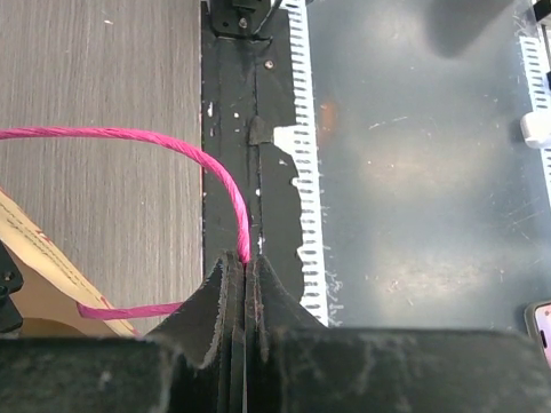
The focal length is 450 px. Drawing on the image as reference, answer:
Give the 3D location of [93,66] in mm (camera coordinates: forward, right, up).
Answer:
(437, -182, 139)

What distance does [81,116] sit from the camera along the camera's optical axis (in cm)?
42.2

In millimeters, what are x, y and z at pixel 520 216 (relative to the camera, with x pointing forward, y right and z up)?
(587, 313, -13)

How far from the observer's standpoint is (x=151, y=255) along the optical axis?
16.40 inches

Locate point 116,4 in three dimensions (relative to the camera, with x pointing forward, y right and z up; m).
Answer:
(0.460, -0.168, 0.213)

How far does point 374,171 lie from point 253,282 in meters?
0.435

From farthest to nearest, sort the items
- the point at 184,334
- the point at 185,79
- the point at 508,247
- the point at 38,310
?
the point at 508,247 > the point at 185,79 > the point at 38,310 > the point at 184,334

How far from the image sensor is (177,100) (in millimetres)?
460

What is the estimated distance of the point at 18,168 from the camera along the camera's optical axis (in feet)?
1.284

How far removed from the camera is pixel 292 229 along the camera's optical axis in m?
0.472

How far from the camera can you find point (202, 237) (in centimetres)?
43.9

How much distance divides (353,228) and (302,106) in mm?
148

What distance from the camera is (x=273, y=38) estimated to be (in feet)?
1.698

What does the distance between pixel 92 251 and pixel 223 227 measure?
126 mm

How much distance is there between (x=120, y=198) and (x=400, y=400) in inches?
16.43

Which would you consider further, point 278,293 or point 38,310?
point 38,310

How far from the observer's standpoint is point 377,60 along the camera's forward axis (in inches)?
22.22

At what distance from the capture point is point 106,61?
443 millimetres

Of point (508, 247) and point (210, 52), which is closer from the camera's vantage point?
point (210, 52)

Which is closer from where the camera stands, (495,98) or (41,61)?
(41,61)

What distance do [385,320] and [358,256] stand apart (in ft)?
0.243

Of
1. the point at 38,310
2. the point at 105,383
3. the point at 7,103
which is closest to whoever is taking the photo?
the point at 105,383

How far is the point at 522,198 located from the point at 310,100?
1.028 feet
